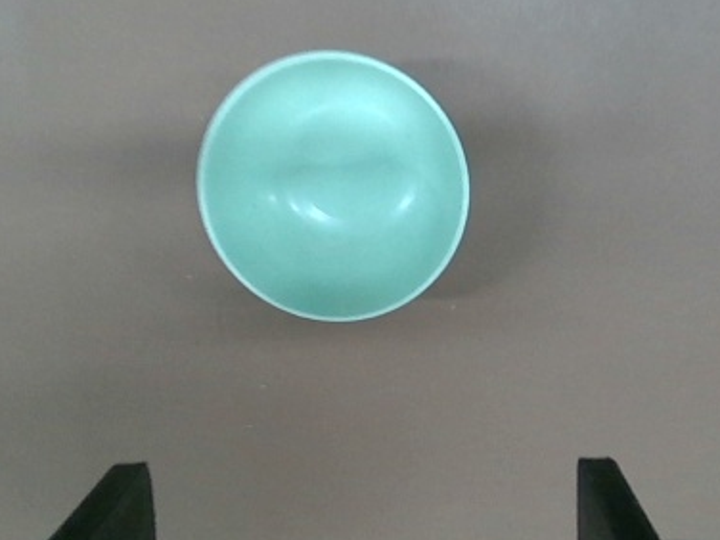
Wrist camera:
How far ahead of the fingertips is the green bowl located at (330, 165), measured along the gripper's pointing direction in centimeters? Leave out the unit. 25.1
Is the green bowl located on the left relative to the gripper in this image? Yep
How far above or below the gripper's pointing line does the green bowl sit in the in-hand camera in centimeters? Leave out the unit. Use signs: + is down. -5.3
